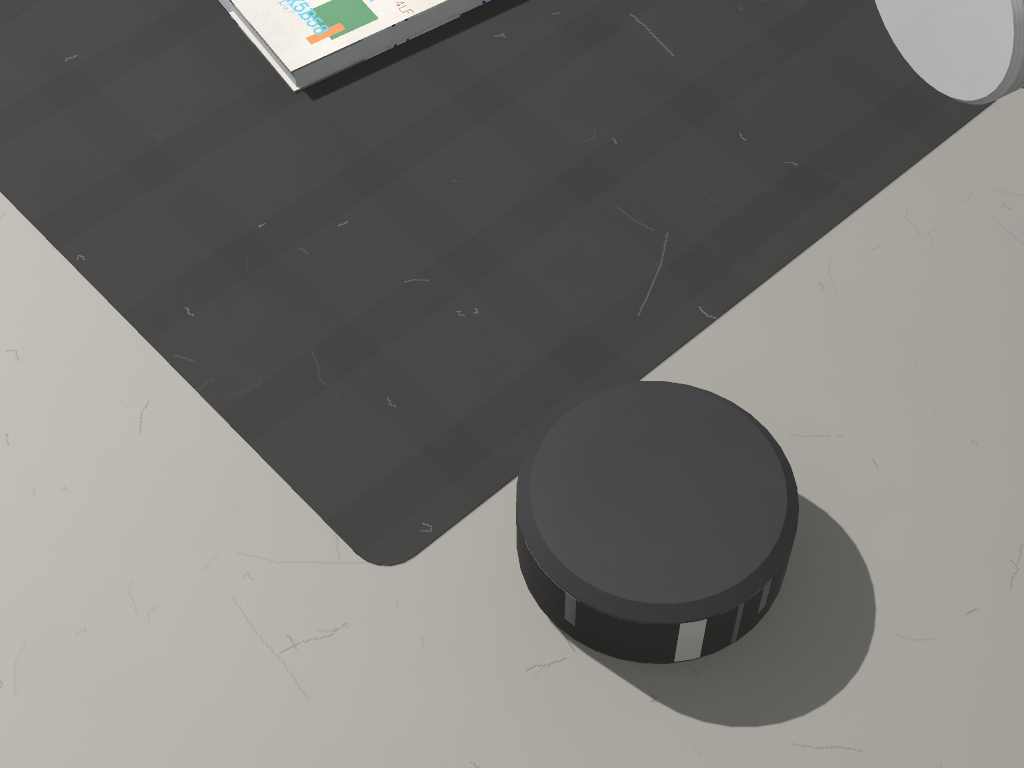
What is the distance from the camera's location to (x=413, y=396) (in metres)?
0.550

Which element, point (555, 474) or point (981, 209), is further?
point (981, 209)

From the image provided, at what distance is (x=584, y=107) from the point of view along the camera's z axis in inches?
24.69

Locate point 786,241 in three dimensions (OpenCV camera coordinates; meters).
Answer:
(0.099, -0.051, 0.587)

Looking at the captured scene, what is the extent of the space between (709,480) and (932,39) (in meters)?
0.142

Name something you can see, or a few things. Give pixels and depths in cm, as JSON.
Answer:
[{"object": "can", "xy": [655, 521], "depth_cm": 48.1}]

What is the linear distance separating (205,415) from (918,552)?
0.778 feet

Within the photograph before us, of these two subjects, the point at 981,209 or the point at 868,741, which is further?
the point at 981,209

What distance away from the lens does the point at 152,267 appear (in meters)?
0.583

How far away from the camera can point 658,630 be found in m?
0.470

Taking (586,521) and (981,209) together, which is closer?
(586,521)

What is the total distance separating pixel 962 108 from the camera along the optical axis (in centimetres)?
62.5

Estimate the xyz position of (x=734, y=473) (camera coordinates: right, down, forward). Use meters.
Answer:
(0.067, 0.027, 0.490)

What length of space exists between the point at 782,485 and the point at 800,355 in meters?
0.083

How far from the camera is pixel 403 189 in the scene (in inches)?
23.77

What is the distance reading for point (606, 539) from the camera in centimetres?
47.8

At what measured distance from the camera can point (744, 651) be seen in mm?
495

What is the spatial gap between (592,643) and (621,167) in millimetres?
200
